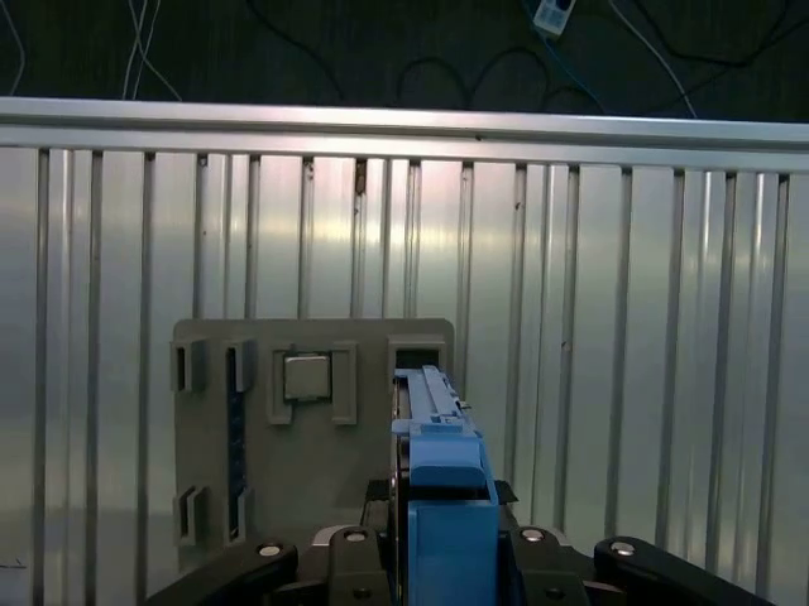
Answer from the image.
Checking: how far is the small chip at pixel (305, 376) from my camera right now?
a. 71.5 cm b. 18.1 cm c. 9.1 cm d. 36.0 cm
d.

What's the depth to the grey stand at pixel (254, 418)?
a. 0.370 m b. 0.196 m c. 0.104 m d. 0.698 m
a.

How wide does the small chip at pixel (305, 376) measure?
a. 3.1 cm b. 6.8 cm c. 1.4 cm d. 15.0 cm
a.

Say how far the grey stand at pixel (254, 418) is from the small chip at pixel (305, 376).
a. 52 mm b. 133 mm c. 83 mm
a.

